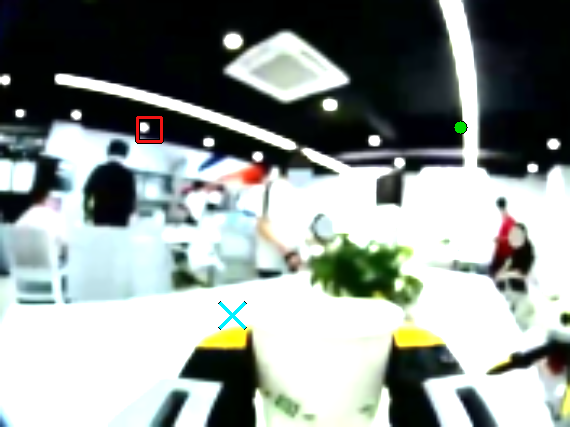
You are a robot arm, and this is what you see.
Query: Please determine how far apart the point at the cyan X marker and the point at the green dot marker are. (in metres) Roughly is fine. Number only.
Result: 4.1
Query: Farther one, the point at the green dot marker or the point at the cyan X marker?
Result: point at the green dot marker
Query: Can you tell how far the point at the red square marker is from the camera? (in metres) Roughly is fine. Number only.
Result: 4.2
